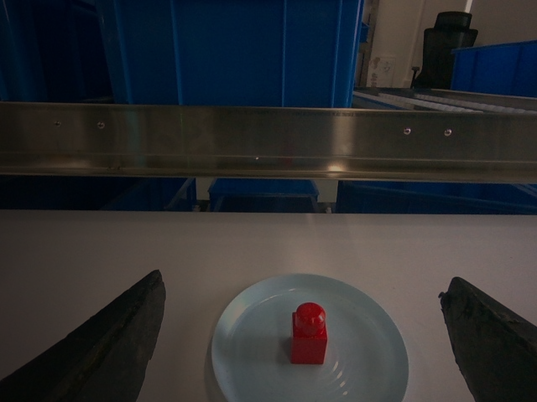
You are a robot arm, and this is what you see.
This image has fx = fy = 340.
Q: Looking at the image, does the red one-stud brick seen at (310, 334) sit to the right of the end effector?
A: Yes.
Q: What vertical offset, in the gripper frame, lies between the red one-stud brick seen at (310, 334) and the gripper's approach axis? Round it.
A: Down by 17 cm.
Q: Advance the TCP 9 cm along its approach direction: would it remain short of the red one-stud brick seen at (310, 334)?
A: Yes.
